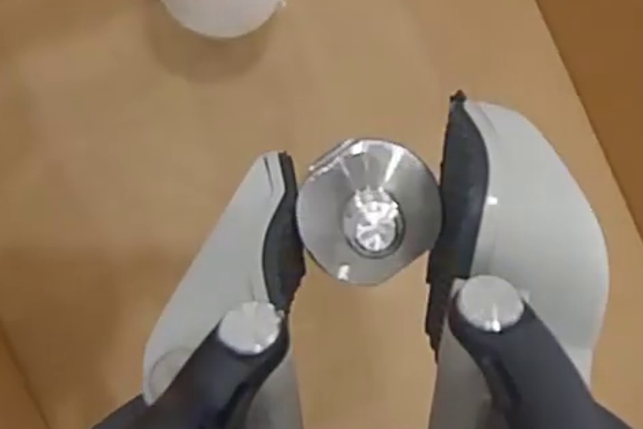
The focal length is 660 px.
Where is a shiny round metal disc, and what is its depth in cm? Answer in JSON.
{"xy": [369, 200], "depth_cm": 11.4}
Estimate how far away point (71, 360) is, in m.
0.186
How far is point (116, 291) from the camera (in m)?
0.191
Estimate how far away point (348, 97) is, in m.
0.215
